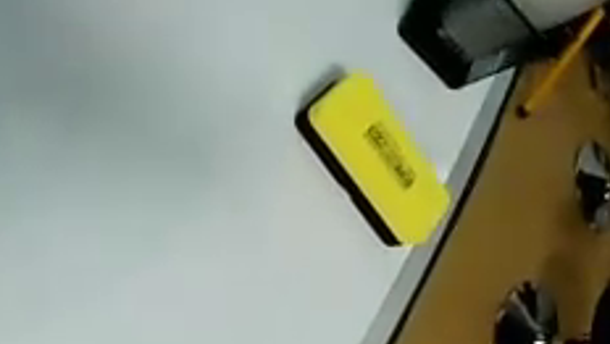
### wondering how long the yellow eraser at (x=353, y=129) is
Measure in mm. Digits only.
110

